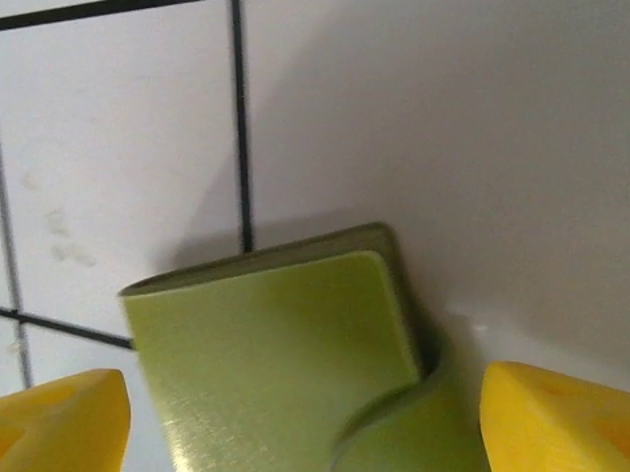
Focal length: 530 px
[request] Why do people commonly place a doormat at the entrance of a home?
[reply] People place a doormat there so that dirt and moisture can be wiped from shoes before entering.
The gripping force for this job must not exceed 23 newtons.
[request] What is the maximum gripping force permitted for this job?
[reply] The maximum permitted gripping force is 23 newtons.
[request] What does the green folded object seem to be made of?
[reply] It seems to be made of a smooth, flexible material such as leather or soft plastic.
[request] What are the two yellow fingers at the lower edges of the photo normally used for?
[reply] They are normally used for gripping and holding objects.
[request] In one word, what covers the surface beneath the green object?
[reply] Tiles
